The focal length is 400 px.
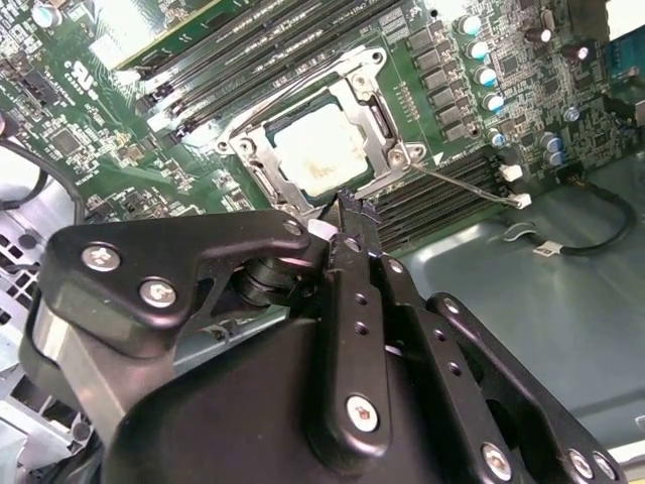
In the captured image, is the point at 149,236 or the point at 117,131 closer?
the point at 149,236

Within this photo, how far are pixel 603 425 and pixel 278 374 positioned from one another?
0.439ft

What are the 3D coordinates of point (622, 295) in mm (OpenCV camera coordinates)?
(133, 25, 174)

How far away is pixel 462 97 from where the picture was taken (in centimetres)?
20.9

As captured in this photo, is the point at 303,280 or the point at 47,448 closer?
the point at 303,280

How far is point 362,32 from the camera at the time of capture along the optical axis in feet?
0.629

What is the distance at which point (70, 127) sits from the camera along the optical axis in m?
0.214

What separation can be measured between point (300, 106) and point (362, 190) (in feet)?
0.198

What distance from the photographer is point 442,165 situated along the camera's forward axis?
0.756 ft

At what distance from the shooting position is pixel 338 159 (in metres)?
0.219

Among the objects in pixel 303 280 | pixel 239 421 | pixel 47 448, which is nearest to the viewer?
pixel 239 421

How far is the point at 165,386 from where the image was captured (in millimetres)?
61

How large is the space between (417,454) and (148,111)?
0.198 metres

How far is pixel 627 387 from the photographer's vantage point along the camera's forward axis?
14.7 centimetres

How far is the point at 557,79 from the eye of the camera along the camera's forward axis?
0.205 metres

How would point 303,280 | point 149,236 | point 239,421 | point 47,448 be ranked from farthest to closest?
point 47,448, point 303,280, point 149,236, point 239,421

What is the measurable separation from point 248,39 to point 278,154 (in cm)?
5.8

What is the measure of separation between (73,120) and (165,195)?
0.061 m

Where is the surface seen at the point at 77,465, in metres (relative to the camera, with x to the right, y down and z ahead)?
(-0.153, 0.142, 0.249)

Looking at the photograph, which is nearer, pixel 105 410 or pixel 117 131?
pixel 105 410

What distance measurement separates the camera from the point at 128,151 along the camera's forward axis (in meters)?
0.221

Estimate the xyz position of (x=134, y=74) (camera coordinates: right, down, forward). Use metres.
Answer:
(-0.085, -0.076, 0.182)
